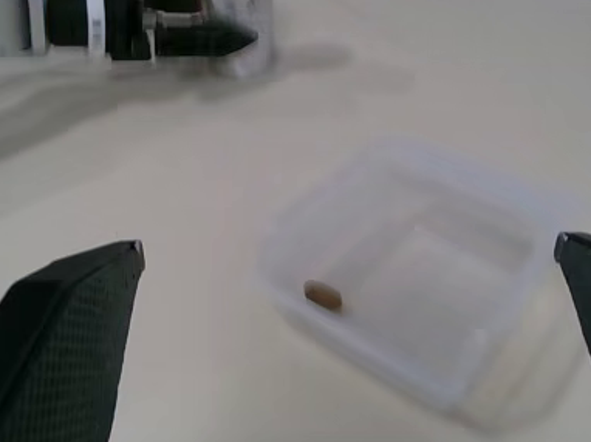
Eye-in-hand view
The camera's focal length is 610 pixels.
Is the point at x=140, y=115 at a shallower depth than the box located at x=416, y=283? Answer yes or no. no
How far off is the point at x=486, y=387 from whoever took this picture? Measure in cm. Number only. 25.5
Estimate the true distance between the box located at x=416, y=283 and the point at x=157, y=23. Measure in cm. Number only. 25.2
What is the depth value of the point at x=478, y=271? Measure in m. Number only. 0.306
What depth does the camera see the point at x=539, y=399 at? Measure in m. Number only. 0.248
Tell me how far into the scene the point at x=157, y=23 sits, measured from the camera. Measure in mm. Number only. 413
